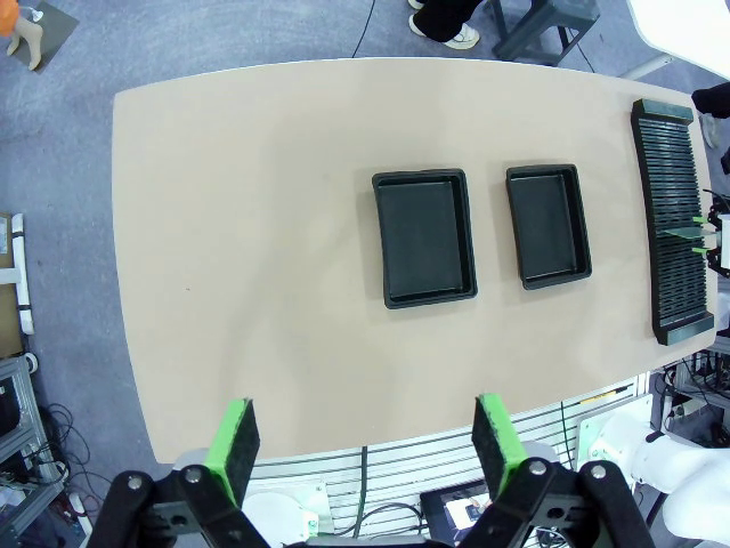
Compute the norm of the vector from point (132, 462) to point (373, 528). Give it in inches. Roughly 47.8 inches.
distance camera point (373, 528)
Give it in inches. Roughly 30.1 inches.
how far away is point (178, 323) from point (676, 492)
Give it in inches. Roughly 36.5 inches.
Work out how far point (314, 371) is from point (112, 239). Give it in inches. Roughly 46.9 inches.
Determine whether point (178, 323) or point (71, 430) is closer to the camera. Point (178, 323).
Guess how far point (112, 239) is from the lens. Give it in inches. Roughly 52.9 inches.
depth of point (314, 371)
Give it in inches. Roughly 23.3 inches.
